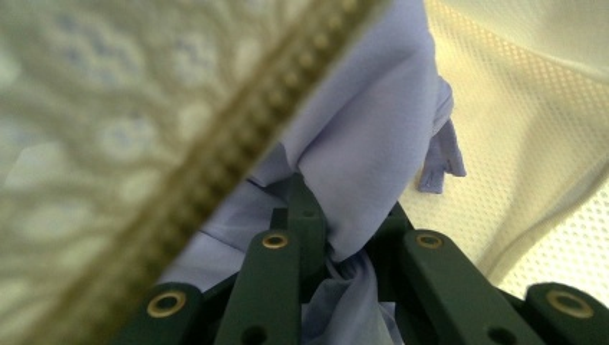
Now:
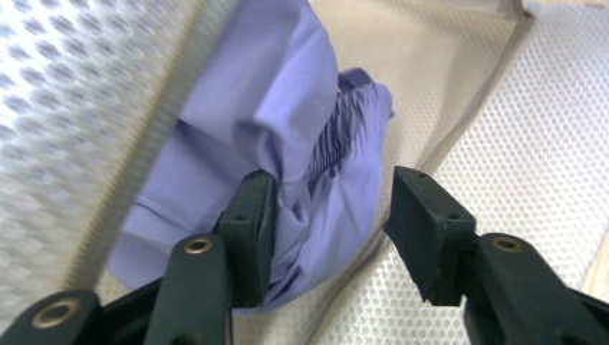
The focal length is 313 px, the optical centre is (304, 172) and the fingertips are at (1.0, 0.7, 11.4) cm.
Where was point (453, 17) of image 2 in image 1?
[537, 72]
